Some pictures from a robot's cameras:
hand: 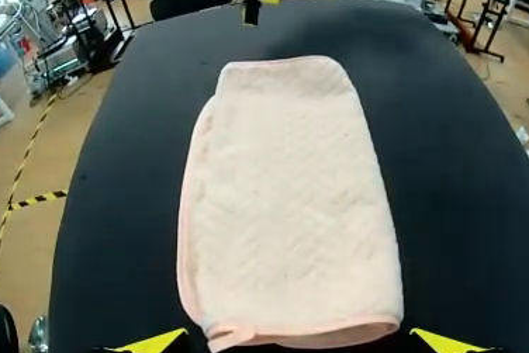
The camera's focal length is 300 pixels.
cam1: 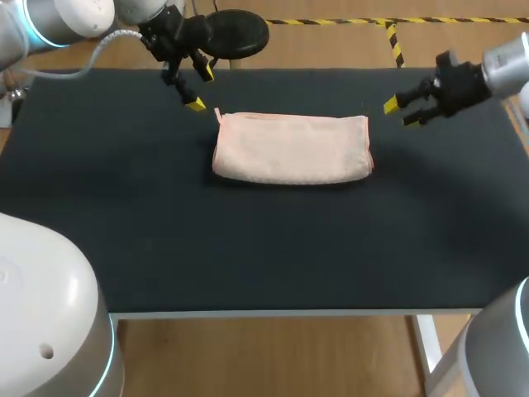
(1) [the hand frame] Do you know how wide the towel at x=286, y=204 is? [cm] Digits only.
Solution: 21.3
